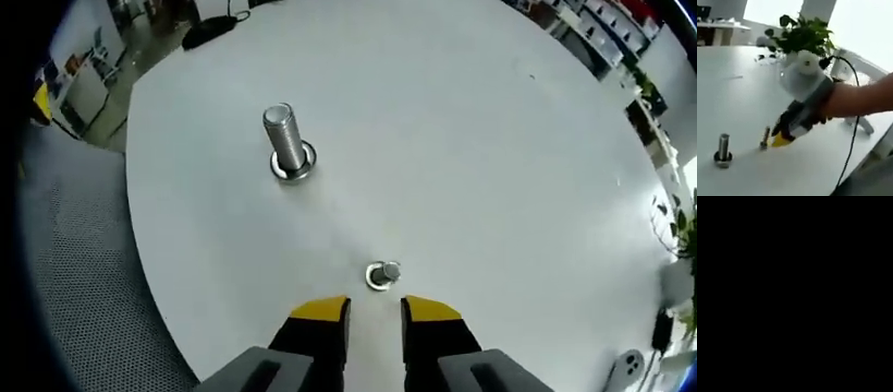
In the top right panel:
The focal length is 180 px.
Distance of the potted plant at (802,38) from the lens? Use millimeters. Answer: Approximately 1052 mm.
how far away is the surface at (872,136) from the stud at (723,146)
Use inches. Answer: Roughly 22.5 in.
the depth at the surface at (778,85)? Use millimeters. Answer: Around 801 mm.
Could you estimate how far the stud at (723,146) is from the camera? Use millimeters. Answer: 300 mm from the camera.
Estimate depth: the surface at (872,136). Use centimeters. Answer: The depth is 66.6 cm.
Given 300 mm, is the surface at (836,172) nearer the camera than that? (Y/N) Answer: N
